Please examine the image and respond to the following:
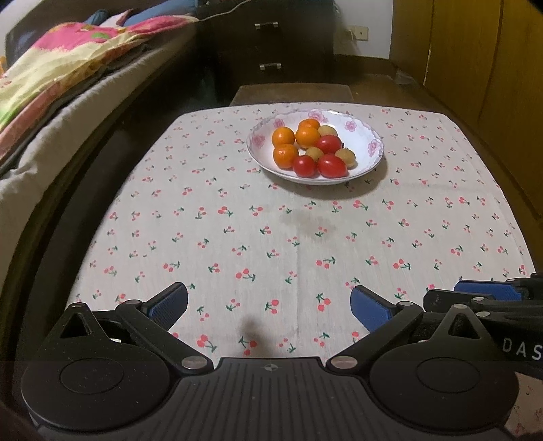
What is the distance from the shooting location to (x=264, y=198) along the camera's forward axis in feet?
1.020

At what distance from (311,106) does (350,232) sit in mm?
295

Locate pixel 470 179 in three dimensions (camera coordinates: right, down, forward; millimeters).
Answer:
(313, -78, 303)

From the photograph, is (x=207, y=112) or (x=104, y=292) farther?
(x=207, y=112)

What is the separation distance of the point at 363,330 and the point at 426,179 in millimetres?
241

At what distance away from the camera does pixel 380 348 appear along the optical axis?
0.214 feet

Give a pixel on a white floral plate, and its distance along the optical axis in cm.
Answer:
[370,136], 33.4 cm

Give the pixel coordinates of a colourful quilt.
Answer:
(68, 67)

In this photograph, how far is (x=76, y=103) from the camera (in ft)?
0.881

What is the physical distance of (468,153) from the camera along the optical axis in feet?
1.119

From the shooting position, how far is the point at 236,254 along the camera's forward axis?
0.265 metres

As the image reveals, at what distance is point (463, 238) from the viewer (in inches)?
9.76

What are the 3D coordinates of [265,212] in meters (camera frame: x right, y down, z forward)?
(-0.006, -0.019, 0.298)

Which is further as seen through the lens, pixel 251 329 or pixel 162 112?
pixel 162 112

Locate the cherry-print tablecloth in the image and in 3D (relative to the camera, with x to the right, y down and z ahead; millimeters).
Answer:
[237, 221], at (-39, -10, 292)

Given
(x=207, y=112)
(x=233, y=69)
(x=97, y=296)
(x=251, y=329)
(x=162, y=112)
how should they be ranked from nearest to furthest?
(x=251, y=329) < (x=97, y=296) < (x=207, y=112) < (x=162, y=112) < (x=233, y=69)

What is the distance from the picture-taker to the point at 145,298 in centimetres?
23.5

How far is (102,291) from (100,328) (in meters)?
0.220

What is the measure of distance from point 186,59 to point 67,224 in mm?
764

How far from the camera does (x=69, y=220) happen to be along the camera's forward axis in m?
0.263
